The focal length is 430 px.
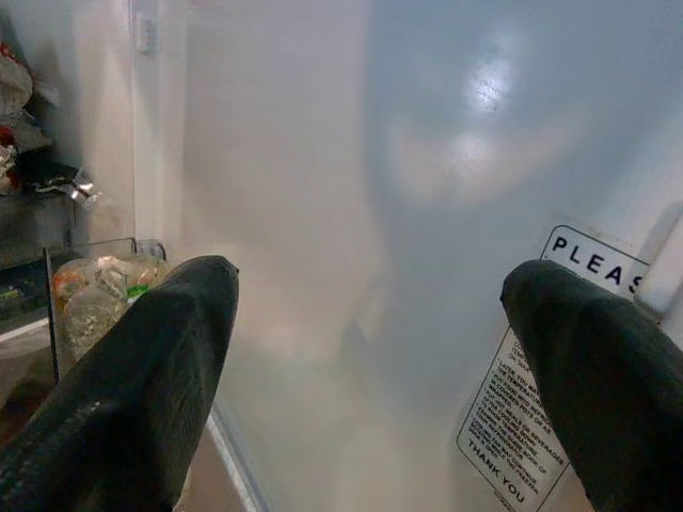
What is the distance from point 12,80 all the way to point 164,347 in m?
0.64

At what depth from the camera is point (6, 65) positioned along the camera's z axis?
51.8 centimetres

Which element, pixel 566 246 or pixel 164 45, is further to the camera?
pixel 164 45

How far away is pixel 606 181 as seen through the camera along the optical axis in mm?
117

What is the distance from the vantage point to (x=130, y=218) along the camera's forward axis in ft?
1.89

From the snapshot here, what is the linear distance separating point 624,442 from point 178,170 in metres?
0.48

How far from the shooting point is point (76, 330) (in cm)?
41.2

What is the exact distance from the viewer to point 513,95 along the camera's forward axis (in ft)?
0.46

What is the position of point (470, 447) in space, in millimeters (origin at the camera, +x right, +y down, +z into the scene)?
(46, 70, 150)

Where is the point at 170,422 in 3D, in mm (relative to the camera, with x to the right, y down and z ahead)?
(-25, 26, 63)

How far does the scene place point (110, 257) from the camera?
47.5 cm

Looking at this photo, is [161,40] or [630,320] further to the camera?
[161,40]

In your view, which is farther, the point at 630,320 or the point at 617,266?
the point at 617,266

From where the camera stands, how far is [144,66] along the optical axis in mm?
459

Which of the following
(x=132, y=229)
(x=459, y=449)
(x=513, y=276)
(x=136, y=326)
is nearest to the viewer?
(x=136, y=326)

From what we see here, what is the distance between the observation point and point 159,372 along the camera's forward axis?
59 mm

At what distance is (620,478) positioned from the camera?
0.215 feet

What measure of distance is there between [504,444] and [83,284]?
17.37 inches

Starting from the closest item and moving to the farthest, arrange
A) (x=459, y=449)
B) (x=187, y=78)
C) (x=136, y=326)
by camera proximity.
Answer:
(x=136, y=326) < (x=459, y=449) < (x=187, y=78)

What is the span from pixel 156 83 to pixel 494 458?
0.48 meters

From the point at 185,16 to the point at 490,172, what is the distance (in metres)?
0.39

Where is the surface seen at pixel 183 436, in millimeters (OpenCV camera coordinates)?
(-25, 30, 69)

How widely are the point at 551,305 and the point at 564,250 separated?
0.175 ft
